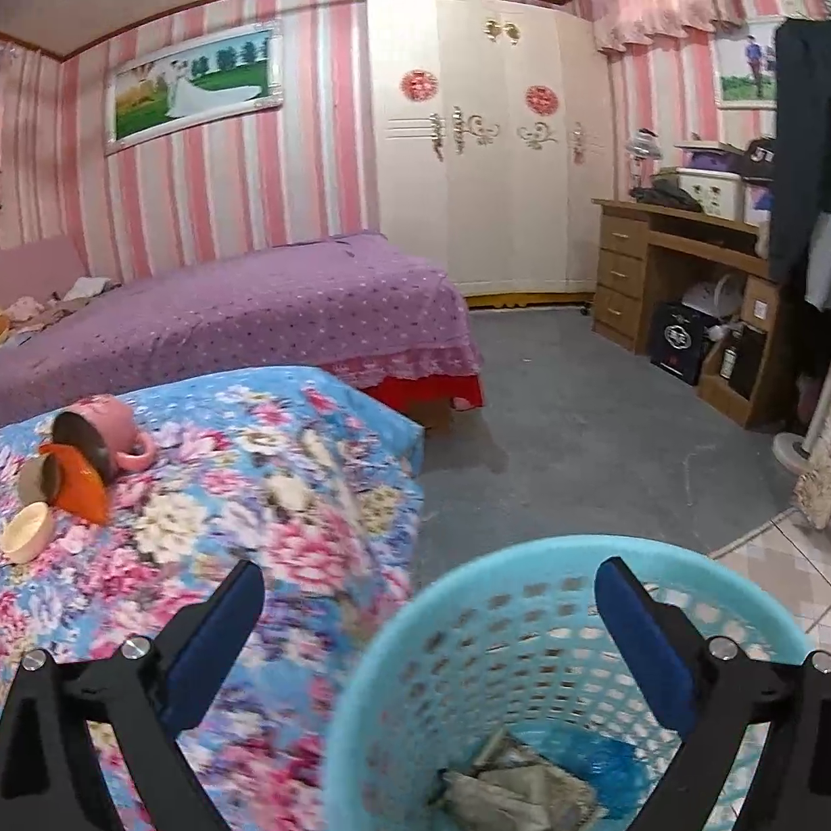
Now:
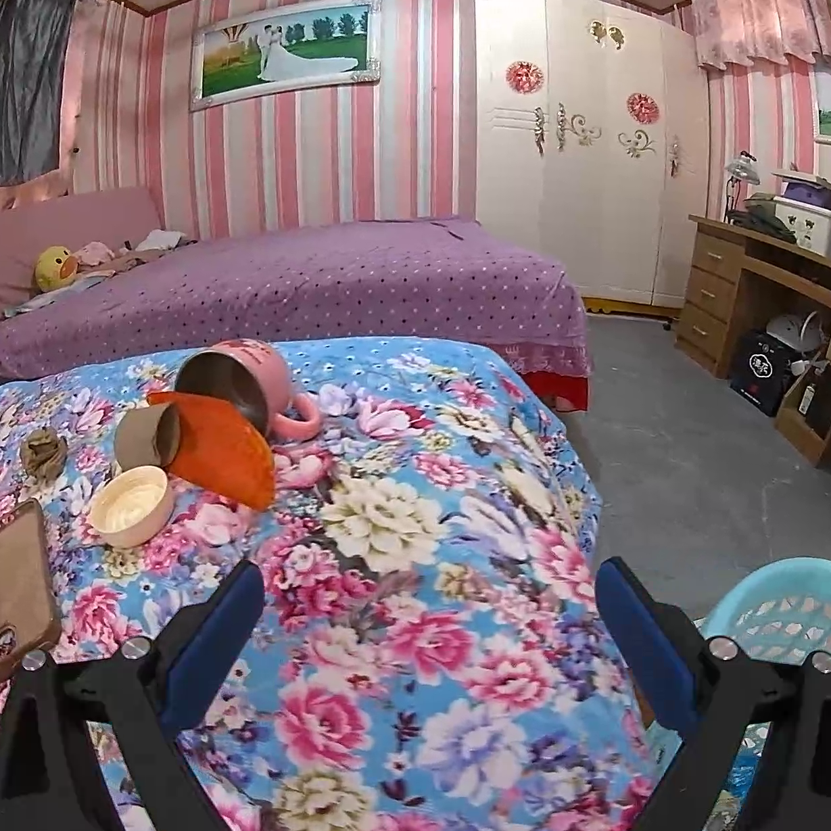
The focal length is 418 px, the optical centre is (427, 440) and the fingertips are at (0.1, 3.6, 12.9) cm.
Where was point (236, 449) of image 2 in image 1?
[84, 483]
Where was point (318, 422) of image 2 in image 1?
[152, 454]
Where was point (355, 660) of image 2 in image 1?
[133, 623]
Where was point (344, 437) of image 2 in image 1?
[168, 464]
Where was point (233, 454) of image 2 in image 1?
[84, 487]
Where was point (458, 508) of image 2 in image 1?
[218, 511]
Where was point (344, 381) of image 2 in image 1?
[180, 417]
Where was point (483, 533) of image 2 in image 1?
[230, 529]
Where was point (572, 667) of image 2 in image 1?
[268, 633]
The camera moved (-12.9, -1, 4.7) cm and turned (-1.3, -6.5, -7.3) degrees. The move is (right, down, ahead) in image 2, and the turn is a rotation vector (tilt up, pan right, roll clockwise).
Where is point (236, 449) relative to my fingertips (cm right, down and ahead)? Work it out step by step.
Same point in image 1: (84, 483)
Lens distortion: too large to triangulate
Depth ≈ 22.8 cm
Right of the camera ≈ -11.2 cm
Down from the camera ≈ 0.5 cm
From the fingertips = (right, down, depth) − fingertips = (-11.2, 0.5, 22.8) − (0.1, 3.6, 12.9) = (-11.3, -3.1, 9.9) cm
Is that point where the fingertips would close? no
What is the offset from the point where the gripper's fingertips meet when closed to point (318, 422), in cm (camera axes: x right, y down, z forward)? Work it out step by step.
Same point in image 1: (152, 454)
Lens distortion: too large to triangulate
Depth ≈ 28.7 cm
Right of the camera = (x − centre x) × depth / focal length = (318 − 427) × 28.7 / 418 = -7.5 cm
Down from the camera = (y − centre y) × depth / focal length = (422 − 440) × 28.7 / 418 = -1.2 cm
From the fingertips = (right, down, depth) − fingertips = (-7.5, -1.2, 28.7) − (0.1, 3.6, 12.9) = (-7.6, -4.8, 15.8) cm
Is that point where the fingertips would close? no
